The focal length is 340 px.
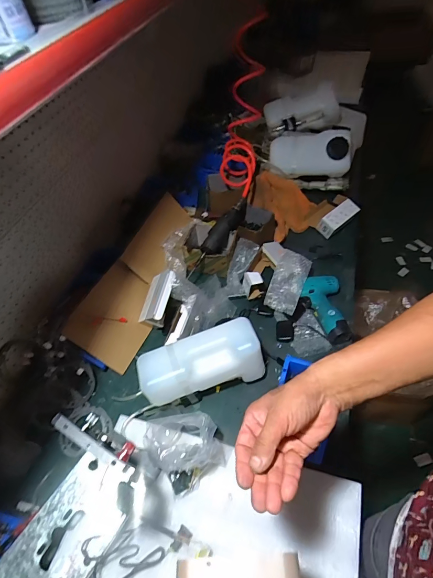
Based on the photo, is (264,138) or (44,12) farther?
(264,138)

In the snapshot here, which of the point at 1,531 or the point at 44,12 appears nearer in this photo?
the point at 44,12

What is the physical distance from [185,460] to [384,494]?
107.0 cm

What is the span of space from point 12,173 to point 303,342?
739 millimetres

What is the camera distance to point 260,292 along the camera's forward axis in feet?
3.01

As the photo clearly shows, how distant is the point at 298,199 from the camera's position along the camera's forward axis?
3.792 ft

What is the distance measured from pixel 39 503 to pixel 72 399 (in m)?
0.20

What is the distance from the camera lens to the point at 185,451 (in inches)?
23.69

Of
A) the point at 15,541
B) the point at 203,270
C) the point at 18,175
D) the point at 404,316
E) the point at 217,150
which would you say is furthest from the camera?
the point at 217,150

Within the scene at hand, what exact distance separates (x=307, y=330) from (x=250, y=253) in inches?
10.33

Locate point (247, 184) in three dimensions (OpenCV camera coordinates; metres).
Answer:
(0.100, -0.332, 1.087)

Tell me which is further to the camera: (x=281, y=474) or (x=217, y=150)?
(x=217, y=150)

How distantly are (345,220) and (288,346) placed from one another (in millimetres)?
477

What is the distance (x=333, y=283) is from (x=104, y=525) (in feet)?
2.42

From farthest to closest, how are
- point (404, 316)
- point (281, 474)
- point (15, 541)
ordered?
point (15, 541), point (404, 316), point (281, 474)

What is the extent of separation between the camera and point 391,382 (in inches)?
15.57

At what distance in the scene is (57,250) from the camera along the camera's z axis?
849 millimetres

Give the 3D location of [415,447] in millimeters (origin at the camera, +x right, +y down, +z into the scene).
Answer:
(782, 620, 1312)

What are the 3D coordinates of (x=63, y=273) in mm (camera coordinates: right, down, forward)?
(-392, -40, 880)

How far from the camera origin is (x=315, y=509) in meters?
0.61

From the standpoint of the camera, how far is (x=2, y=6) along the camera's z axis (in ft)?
1.25

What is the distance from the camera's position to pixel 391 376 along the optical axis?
39.4 cm

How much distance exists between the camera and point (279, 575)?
37.0 cm
